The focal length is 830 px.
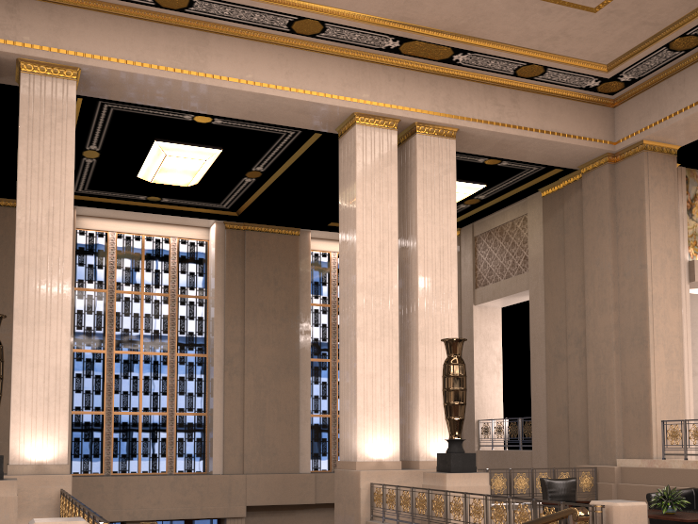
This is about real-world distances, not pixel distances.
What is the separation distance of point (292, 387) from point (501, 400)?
4.76m

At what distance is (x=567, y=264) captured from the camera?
51.6 ft

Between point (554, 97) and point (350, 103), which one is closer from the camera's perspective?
point (350, 103)

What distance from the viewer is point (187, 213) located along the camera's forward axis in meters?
18.5

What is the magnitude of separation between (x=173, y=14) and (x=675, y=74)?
25.3 ft

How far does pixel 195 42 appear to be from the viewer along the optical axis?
1209 centimetres

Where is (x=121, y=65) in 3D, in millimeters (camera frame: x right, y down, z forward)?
(-3066, -2606, 11595)

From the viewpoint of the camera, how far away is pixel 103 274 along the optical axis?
18311 mm

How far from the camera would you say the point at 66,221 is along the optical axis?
11036 millimetres

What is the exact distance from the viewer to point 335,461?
1946 cm

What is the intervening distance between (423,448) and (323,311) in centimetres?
814

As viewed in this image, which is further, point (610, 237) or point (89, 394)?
point (89, 394)

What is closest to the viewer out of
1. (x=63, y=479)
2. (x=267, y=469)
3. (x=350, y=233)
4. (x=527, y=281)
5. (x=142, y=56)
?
(x=63, y=479)

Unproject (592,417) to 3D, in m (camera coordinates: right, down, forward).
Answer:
(4.27, 2.71, 14.39)

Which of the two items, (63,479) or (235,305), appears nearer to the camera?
(63,479)

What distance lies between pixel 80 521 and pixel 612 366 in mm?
10672

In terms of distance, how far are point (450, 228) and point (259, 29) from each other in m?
4.10

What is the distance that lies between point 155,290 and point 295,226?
3496 millimetres

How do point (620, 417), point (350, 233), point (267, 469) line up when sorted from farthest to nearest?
point (267, 469) → point (620, 417) → point (350, 233)

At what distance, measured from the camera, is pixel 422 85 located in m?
13.4

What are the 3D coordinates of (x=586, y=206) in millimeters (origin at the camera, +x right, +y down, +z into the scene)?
(4249, -960, 15225)

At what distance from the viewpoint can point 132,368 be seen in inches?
713

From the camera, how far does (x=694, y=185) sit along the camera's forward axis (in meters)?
15.6
